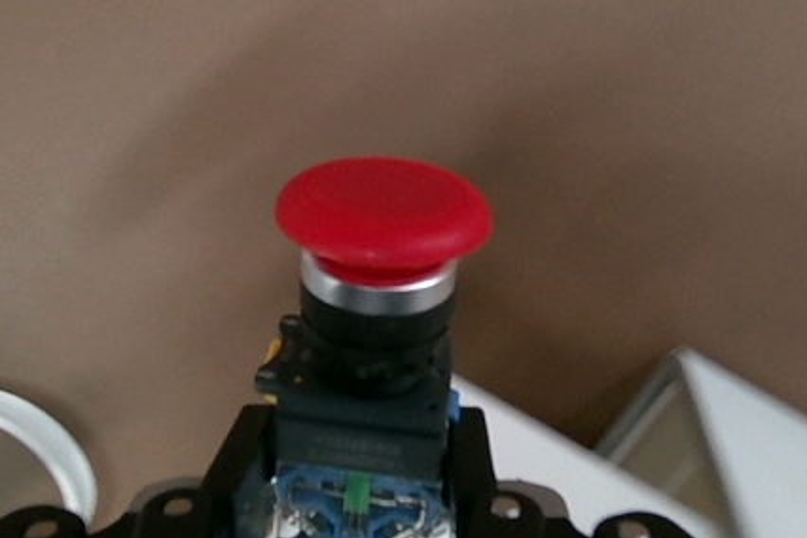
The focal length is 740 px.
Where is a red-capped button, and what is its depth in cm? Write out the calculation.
Location: (381, 220)
Opposite edges: (277, 221), (491, 221)
Size in pixels = 491 - 277 = 214 px
Real size ≈ 3.9 cm
Distance = focal length × real size / size in pixels = 740 × 3.9 / 214 = 13.5 cm
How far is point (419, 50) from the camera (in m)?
0.407
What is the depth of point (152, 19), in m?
0.423
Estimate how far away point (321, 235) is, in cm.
12.6
